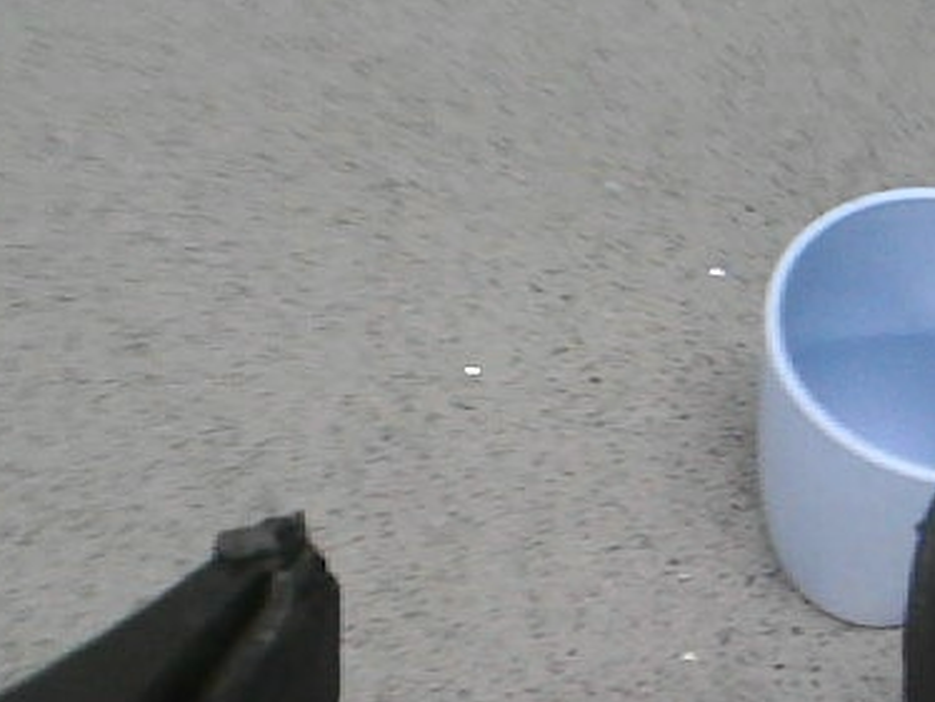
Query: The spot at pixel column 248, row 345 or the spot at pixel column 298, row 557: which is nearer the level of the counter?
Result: the spot at pixel column 248, row 345
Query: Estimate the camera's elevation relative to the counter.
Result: 314 mm
